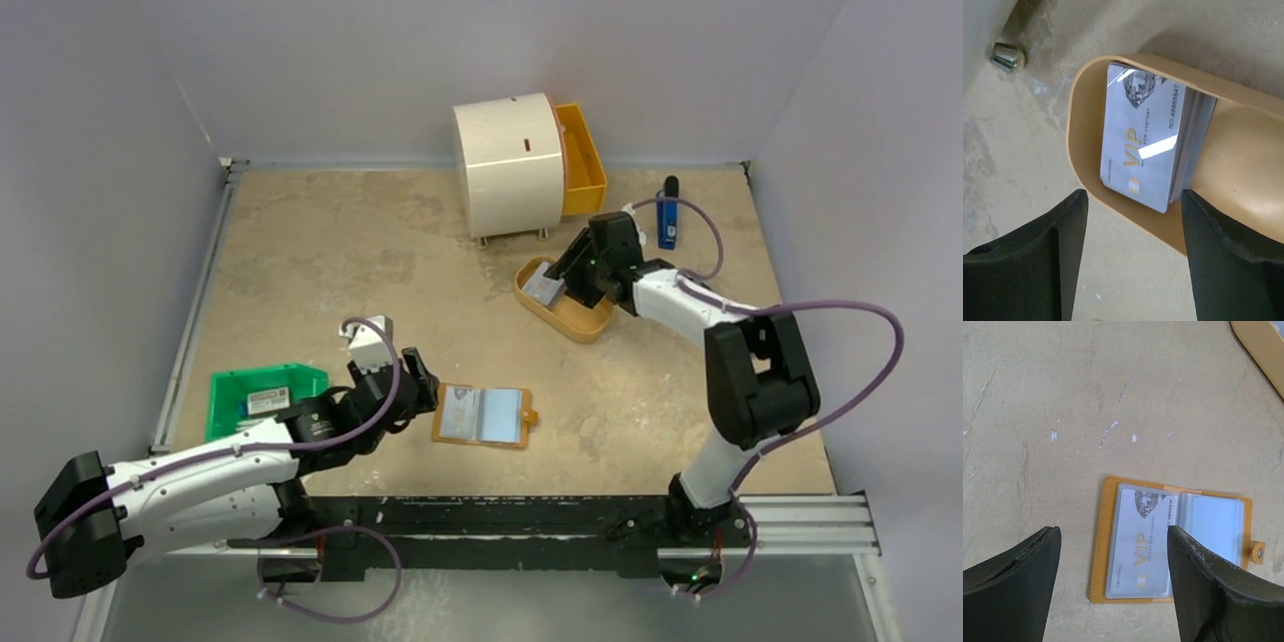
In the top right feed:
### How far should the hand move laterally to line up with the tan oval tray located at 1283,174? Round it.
right by 9cm

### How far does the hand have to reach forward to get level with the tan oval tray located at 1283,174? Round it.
2cm

